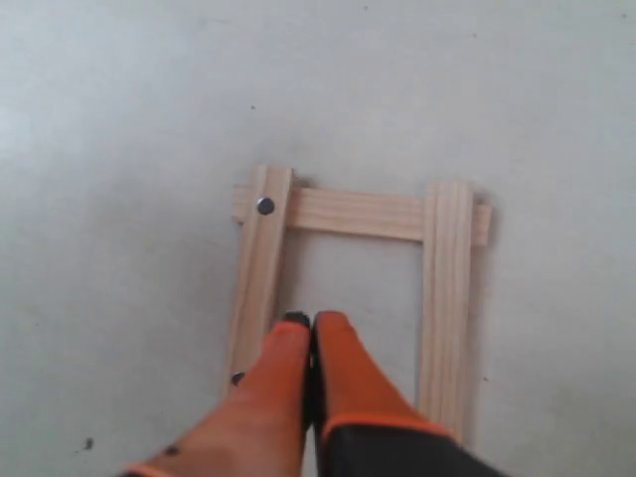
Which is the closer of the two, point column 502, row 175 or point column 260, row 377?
point column 260, row 377

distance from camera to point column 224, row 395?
21.5 centimetres

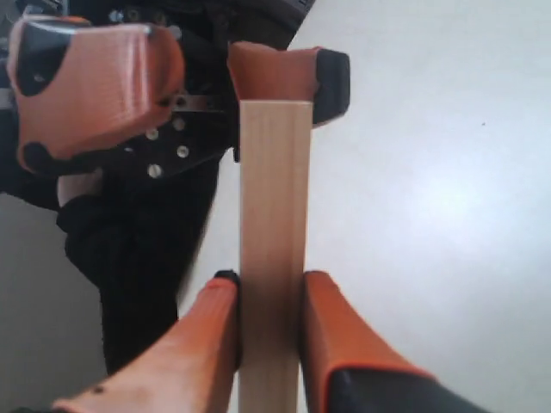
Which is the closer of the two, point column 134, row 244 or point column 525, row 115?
point column 525, row 115

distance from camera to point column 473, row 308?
28.7 centimetres

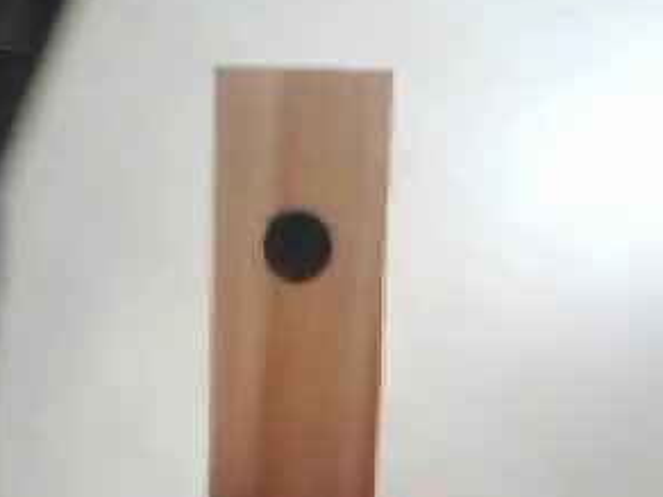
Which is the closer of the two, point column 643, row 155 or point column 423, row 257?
point column 643, row 155

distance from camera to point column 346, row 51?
45.3 centimetres

